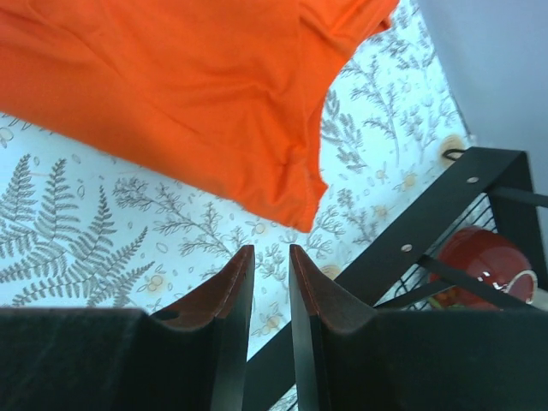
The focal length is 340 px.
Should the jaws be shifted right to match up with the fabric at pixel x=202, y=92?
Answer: no
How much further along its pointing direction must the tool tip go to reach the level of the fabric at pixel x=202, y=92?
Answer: about 14.1 centimeters
